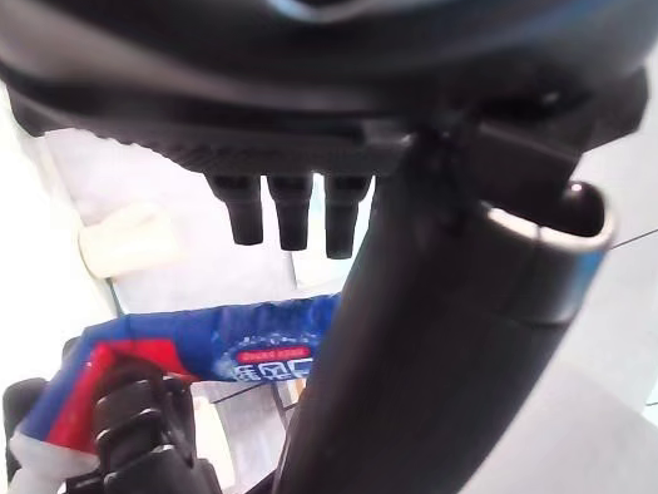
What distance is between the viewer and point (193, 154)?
0.220ft

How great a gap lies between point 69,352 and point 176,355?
0.133 feet

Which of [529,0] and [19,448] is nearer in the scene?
[529,0]

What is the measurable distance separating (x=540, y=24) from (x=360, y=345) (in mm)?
54

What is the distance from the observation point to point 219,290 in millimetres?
727

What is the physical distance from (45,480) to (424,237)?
0.564 ft

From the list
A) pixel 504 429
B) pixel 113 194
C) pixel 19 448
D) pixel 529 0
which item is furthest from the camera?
pixel 113 194

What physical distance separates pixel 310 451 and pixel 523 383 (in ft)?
0.15

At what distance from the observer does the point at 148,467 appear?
0.385ft

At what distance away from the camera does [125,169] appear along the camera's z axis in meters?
0.58

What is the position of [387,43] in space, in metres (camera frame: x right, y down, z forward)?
(0.007, -0.025, 0.048)

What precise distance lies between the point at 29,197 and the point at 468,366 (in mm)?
531

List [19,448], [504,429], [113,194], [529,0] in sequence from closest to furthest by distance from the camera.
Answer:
[529,0] → [504,429] → [19,448] → [113,194]

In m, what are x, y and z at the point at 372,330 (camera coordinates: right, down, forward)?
(0.008, 0.015, 0.067)

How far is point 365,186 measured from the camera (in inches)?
5.05

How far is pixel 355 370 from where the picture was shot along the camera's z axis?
70 millimetres

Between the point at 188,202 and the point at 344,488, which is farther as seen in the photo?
the point at 188,202

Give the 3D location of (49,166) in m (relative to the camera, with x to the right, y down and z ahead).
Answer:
(-0.369, -0.106, 0.510)

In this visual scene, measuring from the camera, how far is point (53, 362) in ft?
1.19

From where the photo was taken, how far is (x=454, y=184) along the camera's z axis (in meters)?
0.06

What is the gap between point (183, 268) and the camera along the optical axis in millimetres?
679

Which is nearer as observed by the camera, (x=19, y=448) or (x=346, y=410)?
(x=346, y=410)
